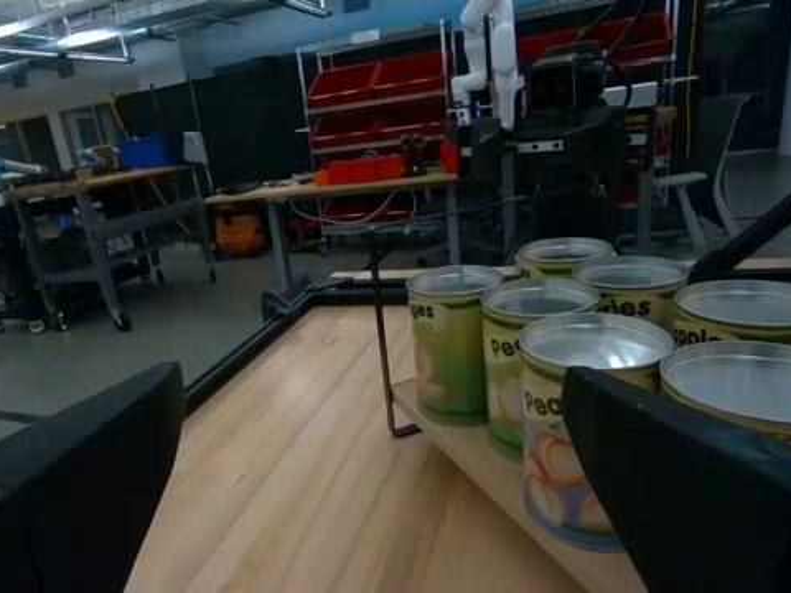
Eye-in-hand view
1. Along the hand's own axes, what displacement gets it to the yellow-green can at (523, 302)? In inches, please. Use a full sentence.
In the end effector's own frame, reaching the yellow-green can at (523, 302) takes a move of 4.0 in to the right, 2.2 in down and 8.1 in forward.
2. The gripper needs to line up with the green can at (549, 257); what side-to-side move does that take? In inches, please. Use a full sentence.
The left/right displacement of the green can at (549, 257) relative to the tool tip is 5.9 in to the right.
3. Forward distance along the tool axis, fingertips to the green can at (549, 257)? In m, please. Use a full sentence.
Along the gripper's pointing direction, the green can at (549, 257) lies ahead of the fingertips by 0.294 m.
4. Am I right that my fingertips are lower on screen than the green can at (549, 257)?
Yes.
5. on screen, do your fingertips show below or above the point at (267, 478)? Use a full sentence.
In the image, the fingertips are above the point at (267, 478).
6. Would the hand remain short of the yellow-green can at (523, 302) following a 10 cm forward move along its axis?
yes
